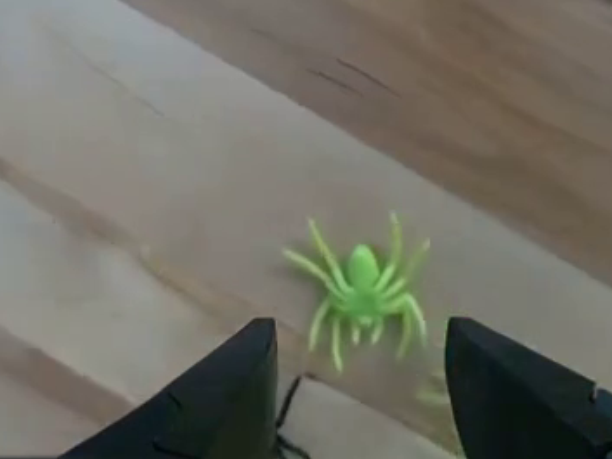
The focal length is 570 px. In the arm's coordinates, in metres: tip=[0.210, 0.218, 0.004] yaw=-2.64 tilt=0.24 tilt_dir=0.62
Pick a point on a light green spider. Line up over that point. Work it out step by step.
Light green spider: at (368, 297)
Spot straight below the gripper: (378, 309)
Offset right in the picture: about -0.002 m
Offset up in the picture: about 0.002 m
Picture right, in the arm's axes = (cos(yaw), sin(yaw)) = (cos(-2.64), sin(-2.64)) = (-0.877, -0.481)
Picture up, in the arm's axes = (-sin(yaw), cos(yaw)) = (0.481, -0.877)
Move = offset right * picture right + offset up * picture up = -0.002 * (-0.877, -0.481) + 0.002 * (0.481, -0.877) = (0.003, -0.001) m
New position = tip + move = (0.210, 0.218) + (0.003, -0.001) = (0.213, 0.217) m
Distance to move = sqrt(0.003^2 + (-0.001)^2) = 0.003 m
Lined up before moving (within 0.02 m)? 0.003 < 0.02, so yes
